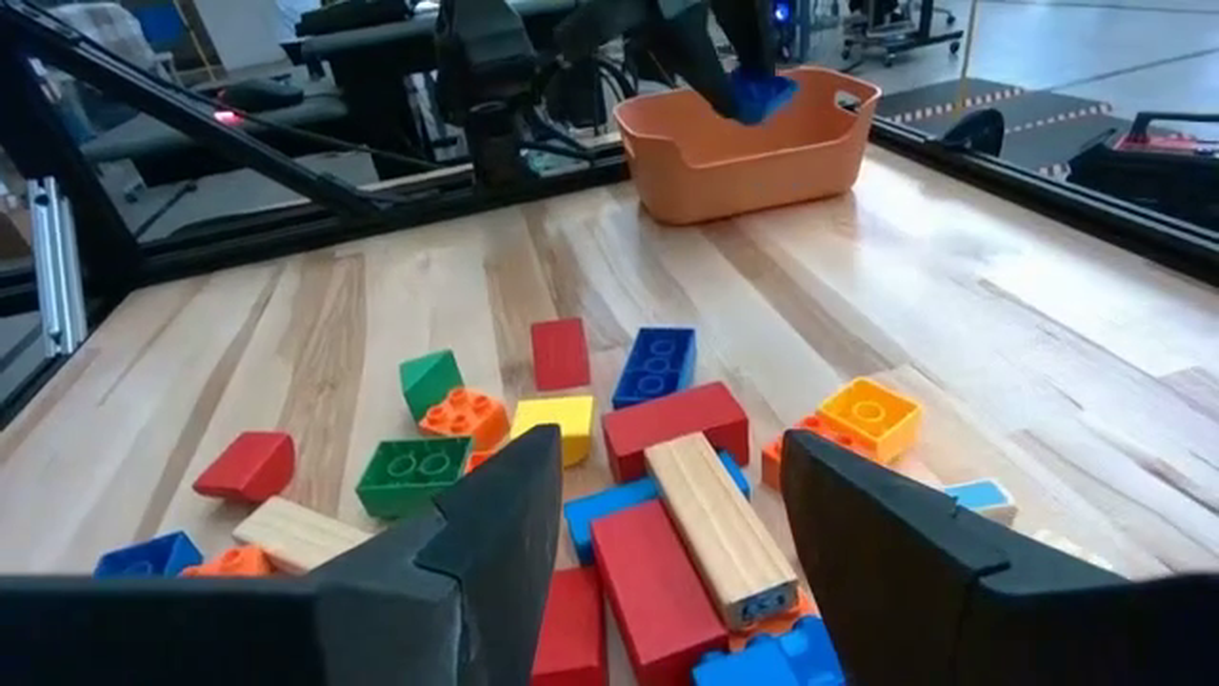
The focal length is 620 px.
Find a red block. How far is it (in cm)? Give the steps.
Location: (671, 625)
Opposite edges: (614, 612), (699, 582)
Apparent span = √((699 − 614)² + (612 − 582)²) = 90 px
Actual span ≈ 2.9 cm
Distance = focal length × actual span / apparent span = 620 × 2.9 / 90 = 20.0 cm
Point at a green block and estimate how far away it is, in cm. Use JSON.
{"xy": [429, 374], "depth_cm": 33.1}
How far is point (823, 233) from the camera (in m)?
0.470
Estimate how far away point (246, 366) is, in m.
0.419
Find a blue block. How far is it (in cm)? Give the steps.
Location: (658, 372)
Opposite edges: (625, 368), (694, 368)
Apparent span = 694 − 625 = 69 px
Actual span ≈ 3.6 cm
Distance = focal length × actual span / apparent span = 620 × 3.6 / 69 = 32.3 cm
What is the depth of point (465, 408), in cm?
31.6
